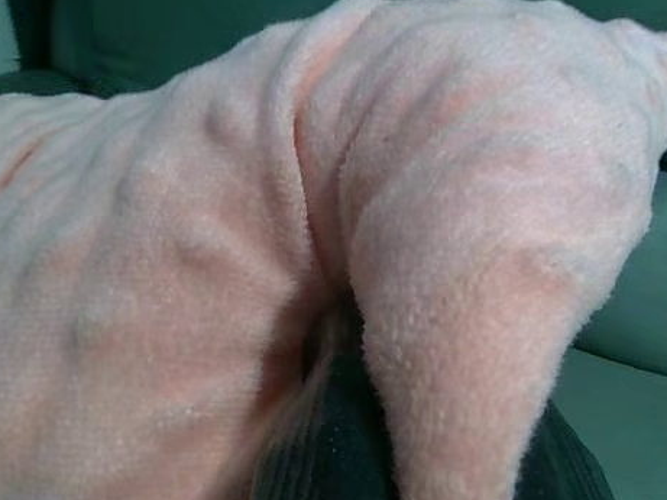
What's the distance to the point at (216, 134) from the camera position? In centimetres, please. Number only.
10.8

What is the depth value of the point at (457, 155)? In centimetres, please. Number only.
7.4

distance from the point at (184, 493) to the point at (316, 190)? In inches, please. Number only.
2.0

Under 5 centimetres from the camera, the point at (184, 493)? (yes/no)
no

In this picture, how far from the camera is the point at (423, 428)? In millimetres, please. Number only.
58

